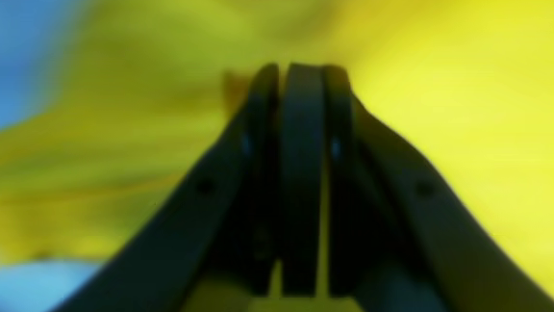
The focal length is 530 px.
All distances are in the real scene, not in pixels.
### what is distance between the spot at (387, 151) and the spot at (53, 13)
6.5 inches

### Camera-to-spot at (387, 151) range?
3.6 inches

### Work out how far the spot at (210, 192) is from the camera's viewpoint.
3.3 inches

